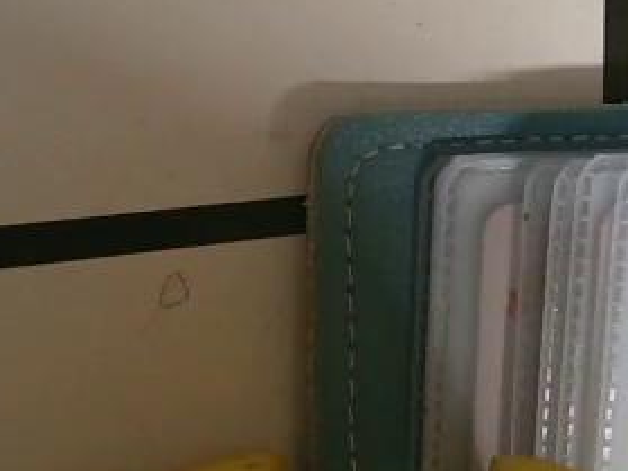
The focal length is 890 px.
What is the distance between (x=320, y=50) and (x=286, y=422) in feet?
0.128

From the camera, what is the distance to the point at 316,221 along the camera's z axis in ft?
0.296

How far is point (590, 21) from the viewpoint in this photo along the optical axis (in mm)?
97

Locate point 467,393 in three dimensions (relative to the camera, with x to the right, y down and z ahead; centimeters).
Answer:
(1.6, 1.7, 9.5)

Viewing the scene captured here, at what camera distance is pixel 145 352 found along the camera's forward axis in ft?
0.293

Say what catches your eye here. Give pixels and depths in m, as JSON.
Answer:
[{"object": "soft teal bifold card holder", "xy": [352, 327], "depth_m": 0.092}]

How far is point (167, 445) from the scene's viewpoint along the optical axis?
9.2 cm

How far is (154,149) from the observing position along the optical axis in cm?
8.5

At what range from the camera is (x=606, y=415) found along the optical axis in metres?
0.100

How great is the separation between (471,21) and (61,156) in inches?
1.71

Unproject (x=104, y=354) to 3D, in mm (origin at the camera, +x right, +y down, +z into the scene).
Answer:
(-20, 11, 88)

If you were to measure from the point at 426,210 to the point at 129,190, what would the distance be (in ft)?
0.095

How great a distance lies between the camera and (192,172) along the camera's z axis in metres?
0.087

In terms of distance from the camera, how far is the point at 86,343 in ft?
0.286
